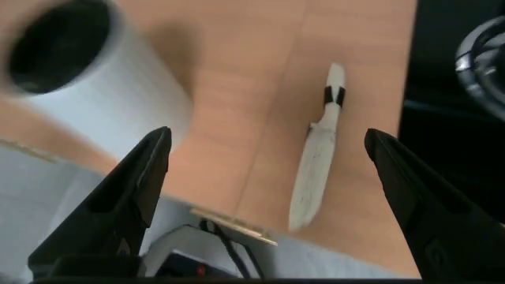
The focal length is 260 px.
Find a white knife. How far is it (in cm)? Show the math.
Position in the image: (321, 135)
Edge pixels: (305, 145), (333, 152)
Apparent size = sqrt((333 - 305)^2 + (152 - 145)^2) = 29 px
Real size: about 4.1 cm
Depth = focal length * real size / apparent size = 260 * 4.1 / 29 = 36.8 cm
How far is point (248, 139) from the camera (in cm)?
40.7
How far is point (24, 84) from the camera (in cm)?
24.7
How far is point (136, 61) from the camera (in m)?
0.298
